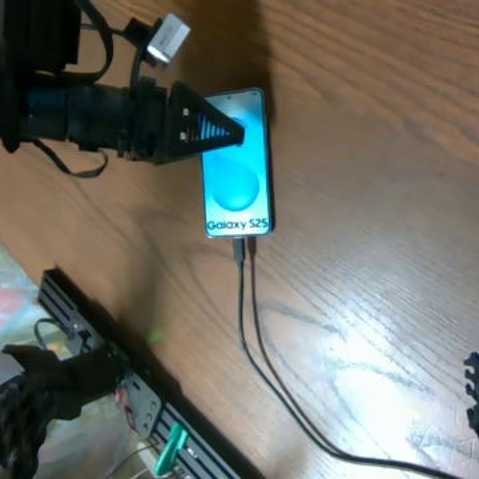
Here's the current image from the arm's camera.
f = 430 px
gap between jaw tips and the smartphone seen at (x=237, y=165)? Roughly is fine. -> 36 centimeters
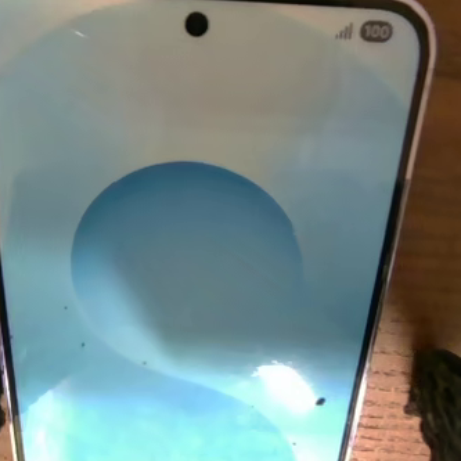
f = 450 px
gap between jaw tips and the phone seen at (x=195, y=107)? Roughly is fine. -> 6 centimeters
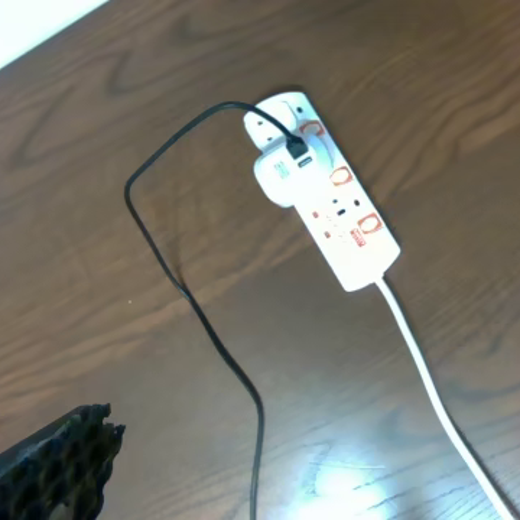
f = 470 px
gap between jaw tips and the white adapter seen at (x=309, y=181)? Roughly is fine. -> 34 centimeters
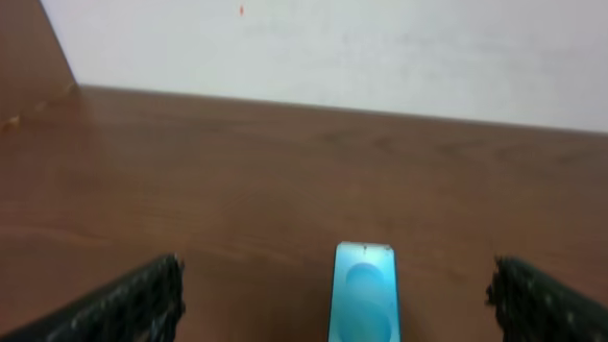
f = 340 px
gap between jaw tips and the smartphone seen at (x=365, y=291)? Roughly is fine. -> 28 centimeters
